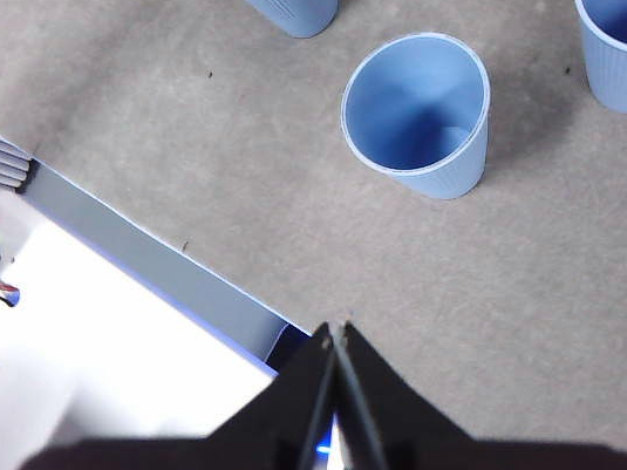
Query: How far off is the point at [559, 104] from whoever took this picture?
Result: 361 millimetres from the camera.
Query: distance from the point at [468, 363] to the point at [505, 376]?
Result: They're about 25 millimetres apart.
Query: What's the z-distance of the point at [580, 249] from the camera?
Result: Approximately 339 millimetres.
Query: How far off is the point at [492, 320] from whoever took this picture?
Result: About 352 millimetres.
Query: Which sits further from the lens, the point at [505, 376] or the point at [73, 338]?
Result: The point at [73, 338] is farther.
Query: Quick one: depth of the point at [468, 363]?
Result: Its depth is about 354 millimetres.
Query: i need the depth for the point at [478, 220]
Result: It's about 369 millimetres away.
